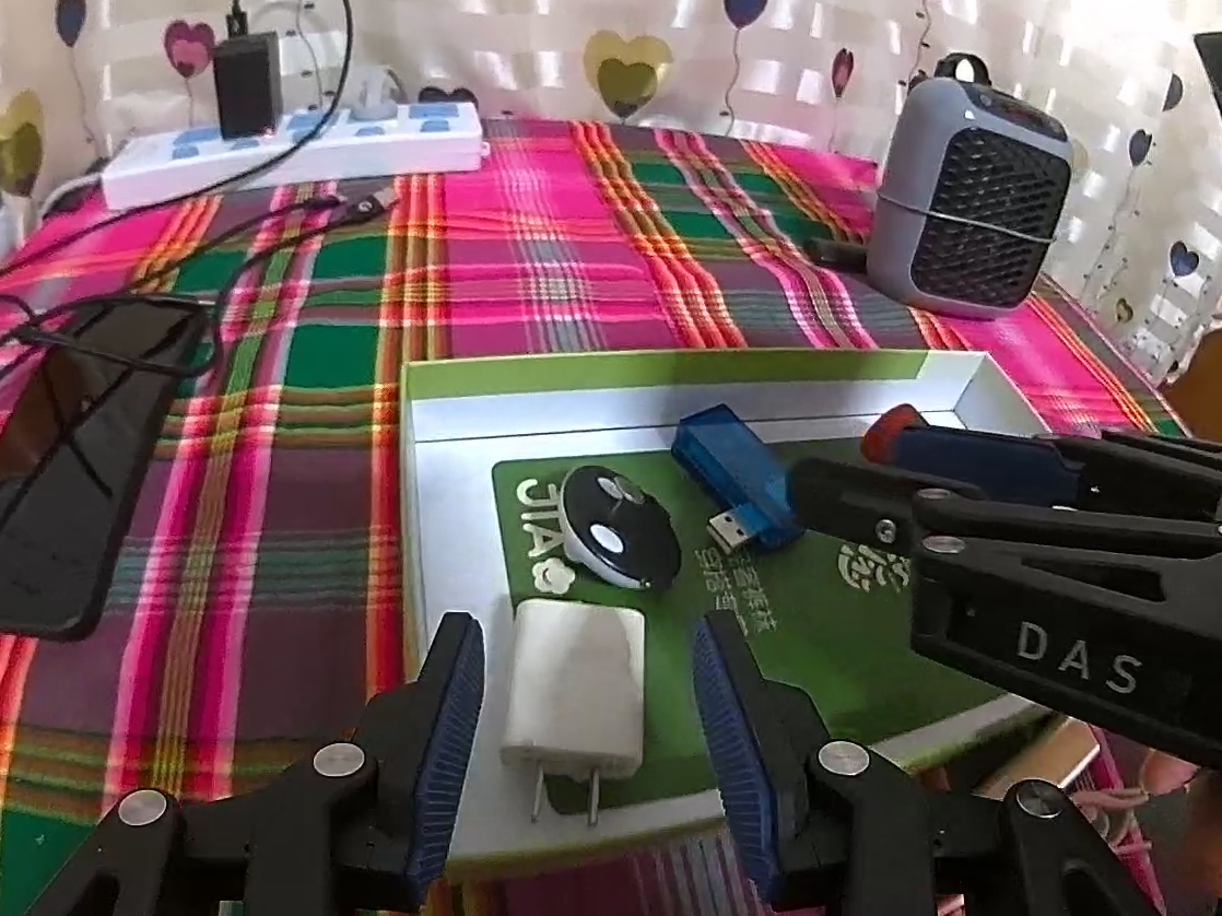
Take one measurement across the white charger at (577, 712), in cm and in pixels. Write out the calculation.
True size ≈ 3.2 cm
Endpoints: (507, 705), (644, 720)
Apparent size = √((644 - 507)² + (720 - 705)²) = 138 px
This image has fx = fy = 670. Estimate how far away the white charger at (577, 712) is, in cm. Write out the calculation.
Distance = focal length × true size / apparent size = 670 × 3.2 / 138 = 15.5 cm
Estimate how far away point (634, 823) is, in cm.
14.6
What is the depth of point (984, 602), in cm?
8.3
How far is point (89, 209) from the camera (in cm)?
34.0
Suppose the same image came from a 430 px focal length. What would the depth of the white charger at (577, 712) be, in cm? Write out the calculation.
Distance = focal length × true size / apparent size = 430 × 3.2 / 138 = 10.0 cm
